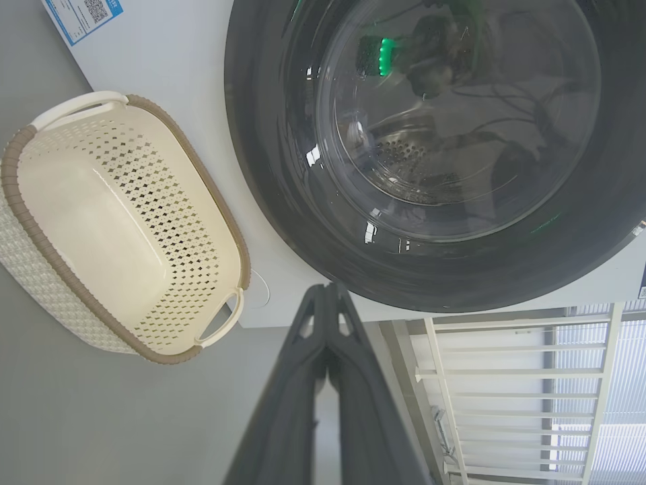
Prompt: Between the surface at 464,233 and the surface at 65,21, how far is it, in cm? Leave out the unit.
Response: 55.8

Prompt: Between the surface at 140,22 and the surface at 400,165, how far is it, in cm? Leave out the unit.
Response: 34.7

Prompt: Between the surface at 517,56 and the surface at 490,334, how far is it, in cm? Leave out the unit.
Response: 118.3

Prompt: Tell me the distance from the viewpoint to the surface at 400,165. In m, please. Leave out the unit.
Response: 0.400

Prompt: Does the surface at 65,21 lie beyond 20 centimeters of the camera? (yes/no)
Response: yes

